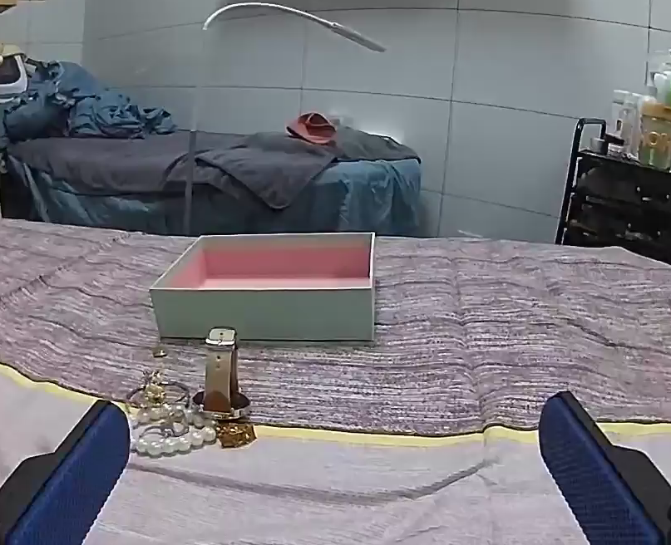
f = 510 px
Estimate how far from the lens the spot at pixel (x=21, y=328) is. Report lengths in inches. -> 17.0 in.
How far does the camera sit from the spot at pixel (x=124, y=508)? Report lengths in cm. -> It's about 23.9 cm away.
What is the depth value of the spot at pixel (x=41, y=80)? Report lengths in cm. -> 182.3 cm, roughly.
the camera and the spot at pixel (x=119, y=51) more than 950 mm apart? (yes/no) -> Yes
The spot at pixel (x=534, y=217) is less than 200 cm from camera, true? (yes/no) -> Yes
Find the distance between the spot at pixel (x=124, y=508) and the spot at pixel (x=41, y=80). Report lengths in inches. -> Roughly 85.8 in.
